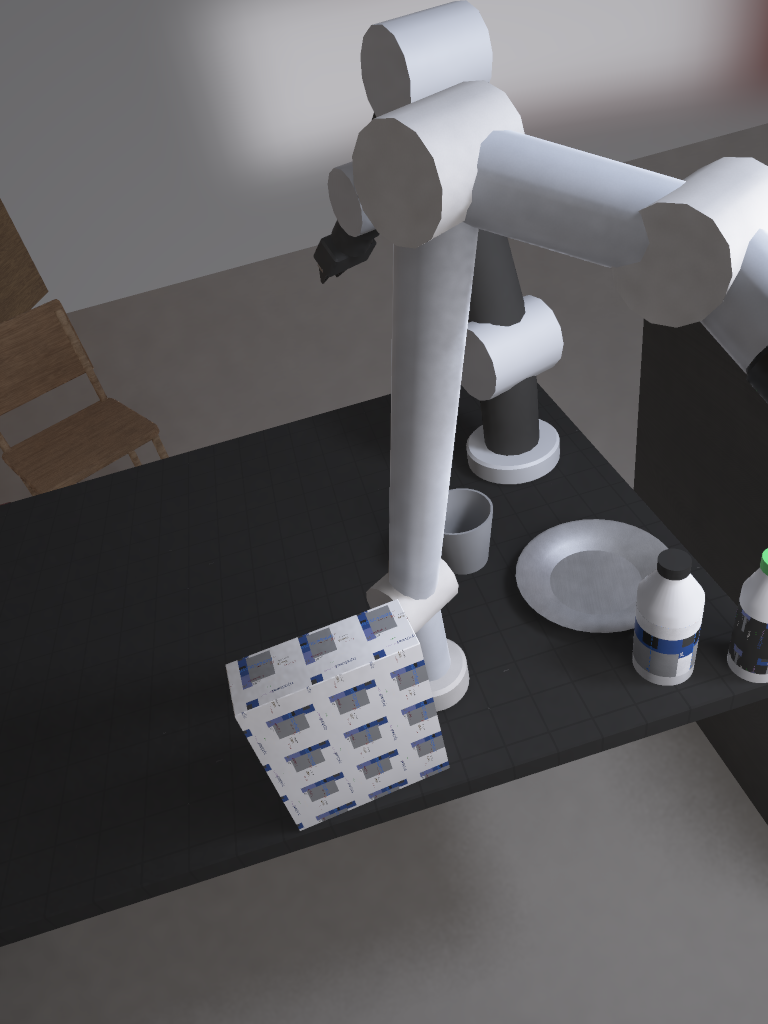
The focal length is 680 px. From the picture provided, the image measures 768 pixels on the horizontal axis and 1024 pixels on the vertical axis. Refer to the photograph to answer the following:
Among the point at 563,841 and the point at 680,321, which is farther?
the point at 563,841

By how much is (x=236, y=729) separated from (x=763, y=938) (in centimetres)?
117.0

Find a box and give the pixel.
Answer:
(340, 713)

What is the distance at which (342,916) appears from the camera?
1.461 metres

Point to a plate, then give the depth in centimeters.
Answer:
(587, 573), 85.5 centimeters

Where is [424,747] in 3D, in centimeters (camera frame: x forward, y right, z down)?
(65.9, 3.9, 22.8)

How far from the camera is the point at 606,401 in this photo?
9.003ft

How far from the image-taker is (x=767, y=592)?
633 millimetres

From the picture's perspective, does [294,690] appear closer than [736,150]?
Yes

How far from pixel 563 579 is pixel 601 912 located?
36.15 inches

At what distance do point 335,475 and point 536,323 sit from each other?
1.329 ft

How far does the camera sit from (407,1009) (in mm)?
1312

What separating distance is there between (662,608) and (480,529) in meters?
0.249

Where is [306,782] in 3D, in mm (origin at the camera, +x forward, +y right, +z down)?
(630, -72, 251)

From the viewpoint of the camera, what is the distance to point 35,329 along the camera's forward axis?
90.78 inches

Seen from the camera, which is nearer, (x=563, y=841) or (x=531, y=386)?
(x=531, y=386)

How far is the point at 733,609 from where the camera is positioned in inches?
30.63

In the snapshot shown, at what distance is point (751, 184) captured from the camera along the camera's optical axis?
333 mm

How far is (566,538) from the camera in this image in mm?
896
